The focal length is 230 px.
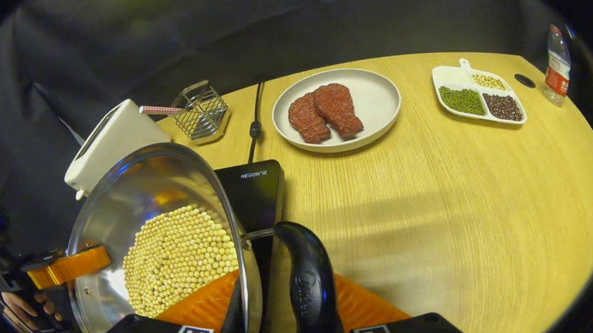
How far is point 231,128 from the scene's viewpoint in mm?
433

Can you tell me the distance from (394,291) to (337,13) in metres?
0.55

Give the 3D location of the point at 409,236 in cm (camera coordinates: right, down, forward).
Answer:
(11.9, 8.1, 20.6)

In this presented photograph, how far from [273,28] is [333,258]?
1.649 ft

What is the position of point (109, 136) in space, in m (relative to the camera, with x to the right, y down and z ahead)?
(-0.341, -0.068, 0.307)

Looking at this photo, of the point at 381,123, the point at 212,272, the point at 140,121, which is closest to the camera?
the point at 212,272

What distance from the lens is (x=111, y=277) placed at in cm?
17.5

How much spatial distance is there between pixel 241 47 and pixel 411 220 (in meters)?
0.51

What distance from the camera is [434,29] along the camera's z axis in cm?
36.0

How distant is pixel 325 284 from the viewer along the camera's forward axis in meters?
0.09

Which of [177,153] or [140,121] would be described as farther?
[140,121]

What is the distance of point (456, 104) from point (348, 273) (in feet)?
1.02

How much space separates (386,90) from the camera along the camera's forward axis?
33.5 centimetres

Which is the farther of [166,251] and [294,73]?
[294,73]

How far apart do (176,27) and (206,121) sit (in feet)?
0.97

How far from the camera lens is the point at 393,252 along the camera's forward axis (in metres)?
0.20

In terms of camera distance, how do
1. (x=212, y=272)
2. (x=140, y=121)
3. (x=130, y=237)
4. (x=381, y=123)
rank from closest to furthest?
(x=212, y=272)
(x=130, y=237)
(x=381, y=123)
(x=140, y=121)

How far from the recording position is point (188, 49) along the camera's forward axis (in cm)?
43.8

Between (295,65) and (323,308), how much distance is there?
53.6cm

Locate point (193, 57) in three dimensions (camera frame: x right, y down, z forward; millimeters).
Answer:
(-250, -312, 460)

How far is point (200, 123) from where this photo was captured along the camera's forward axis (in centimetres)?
40.7

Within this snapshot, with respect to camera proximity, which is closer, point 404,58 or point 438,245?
point 438,245

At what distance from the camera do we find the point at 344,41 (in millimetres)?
433
